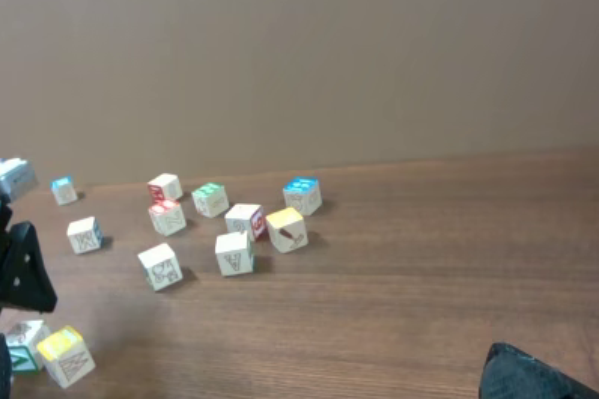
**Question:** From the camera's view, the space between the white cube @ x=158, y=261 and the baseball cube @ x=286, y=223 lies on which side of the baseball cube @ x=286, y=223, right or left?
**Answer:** left

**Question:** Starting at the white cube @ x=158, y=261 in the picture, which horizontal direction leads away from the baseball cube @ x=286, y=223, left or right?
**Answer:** left

